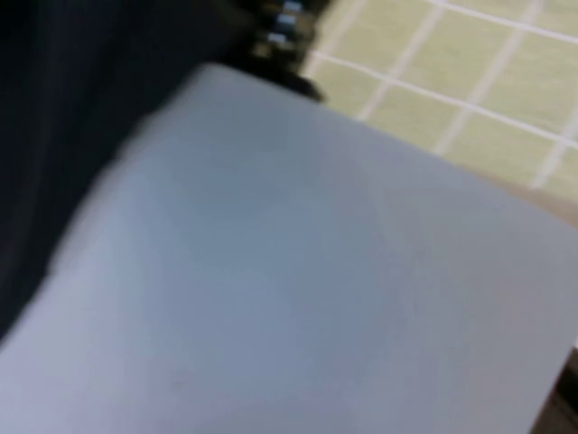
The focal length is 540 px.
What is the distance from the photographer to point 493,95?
27.6 cm

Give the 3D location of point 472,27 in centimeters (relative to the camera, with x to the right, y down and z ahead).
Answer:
(10.3, -10.8, 30.2)

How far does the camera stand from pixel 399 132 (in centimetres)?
28.3

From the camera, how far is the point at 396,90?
0.976ft

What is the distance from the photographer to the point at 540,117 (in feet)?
0.855

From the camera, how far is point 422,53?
305mm

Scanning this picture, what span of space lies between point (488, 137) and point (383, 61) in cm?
8.1

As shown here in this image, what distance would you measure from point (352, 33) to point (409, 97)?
66 millimetres

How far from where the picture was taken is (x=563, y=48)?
0.276m

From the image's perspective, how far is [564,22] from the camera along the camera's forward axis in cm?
28.4

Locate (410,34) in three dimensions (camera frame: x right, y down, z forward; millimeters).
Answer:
(71, -109, 315)

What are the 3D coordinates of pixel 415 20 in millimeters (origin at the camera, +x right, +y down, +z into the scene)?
(75, -118, 319)

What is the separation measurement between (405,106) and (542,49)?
0.239ft

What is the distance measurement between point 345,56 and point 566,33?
0.382 feet

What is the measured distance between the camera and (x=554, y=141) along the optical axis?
0.252 metres

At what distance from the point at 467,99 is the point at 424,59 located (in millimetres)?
39

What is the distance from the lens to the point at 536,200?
0.241 metres

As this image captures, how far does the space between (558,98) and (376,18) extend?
0.393 ft
